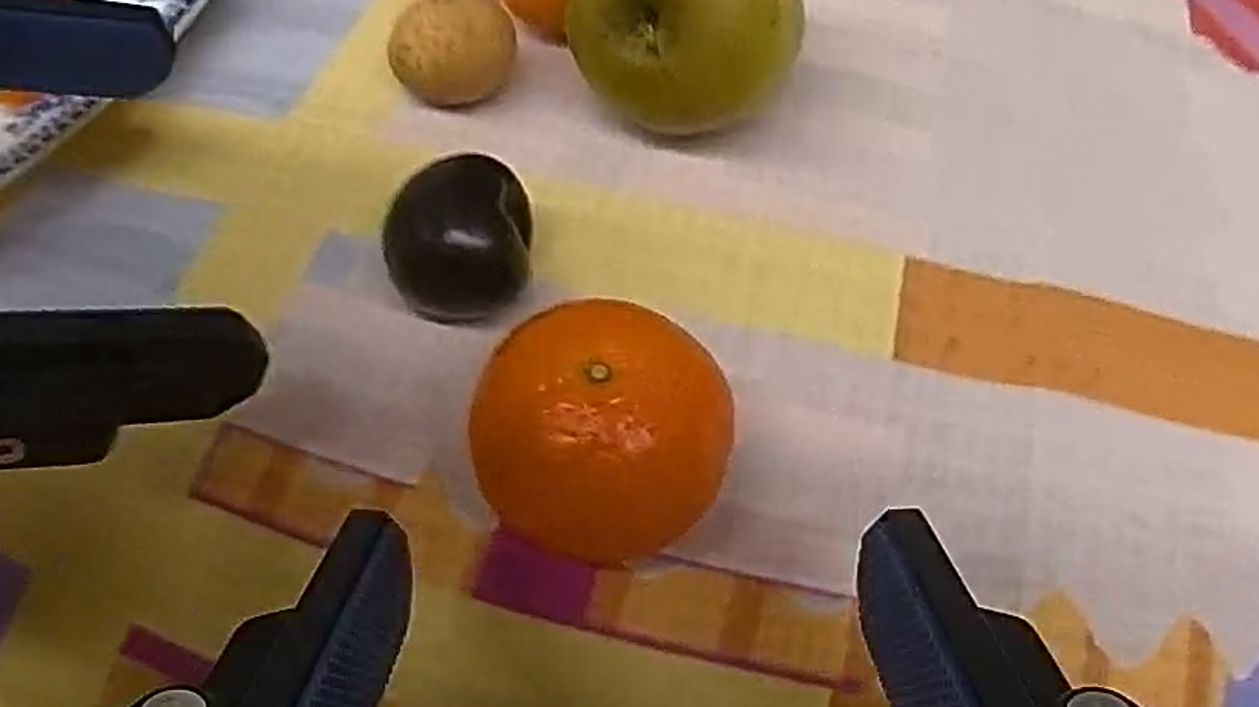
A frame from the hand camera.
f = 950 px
Which of the round orange at [598, 419] or the green apple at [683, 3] leaves more empty space between itself and the bottom of the image? Return JSON. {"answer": "the green apple"}
Is a rightward move in the image the correct choice for getting from the small tan nut-like fruit at [453, 45] to the green apple? Return JSON. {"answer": "yes"}
If the green apple tows the small tan nut-like fruit at [453, 45] behind it, which way is the pair heading in the image, left or right? Return JSON. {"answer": "right"}
To drag a selection box from the center of the round orange at [598, 419] to the center of the green apple in top-origin pixel coordinates, would the y displacement be positive or negative? Return JSON. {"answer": "negative"}
